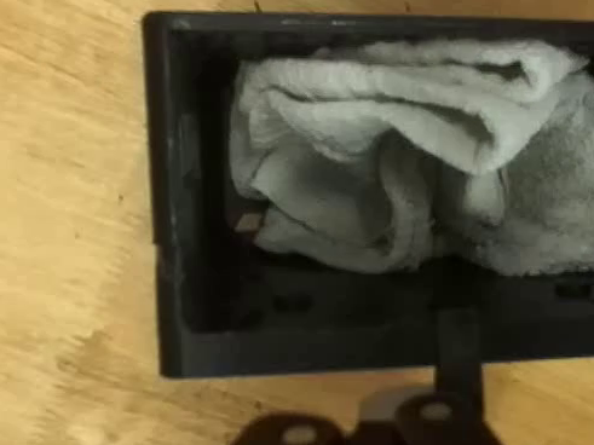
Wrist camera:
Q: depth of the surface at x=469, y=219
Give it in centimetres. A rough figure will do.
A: I'd estimate 25 cm.
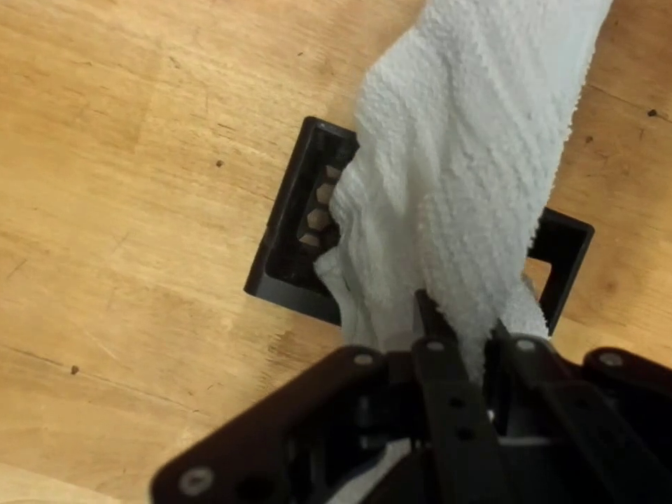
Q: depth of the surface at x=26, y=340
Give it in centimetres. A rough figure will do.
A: I'd estimate 35 cm.
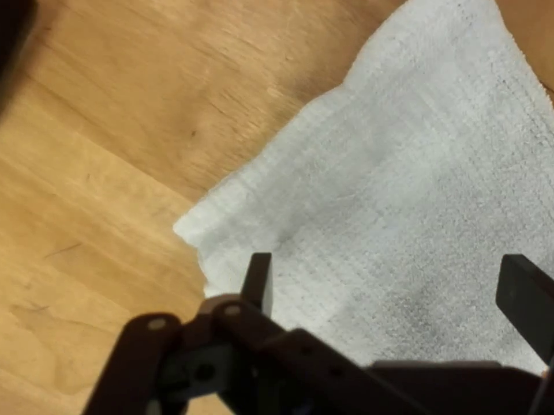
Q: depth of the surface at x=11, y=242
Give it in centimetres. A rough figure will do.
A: I'd estimate 25 cm.
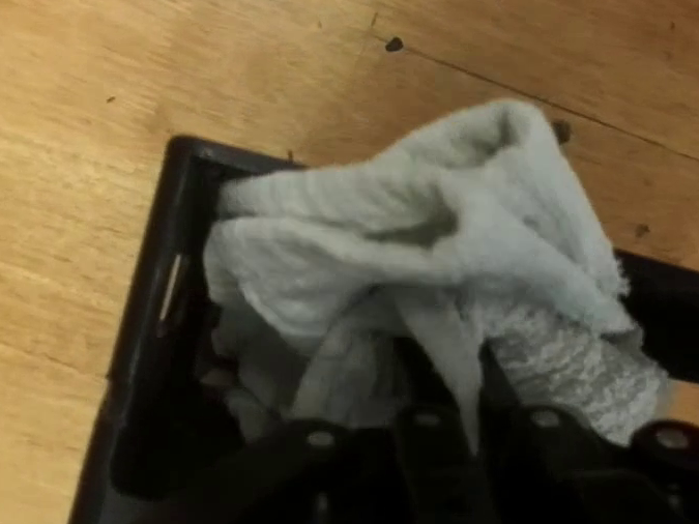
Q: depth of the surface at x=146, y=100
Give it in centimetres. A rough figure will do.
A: I'd estimate 27 cm.
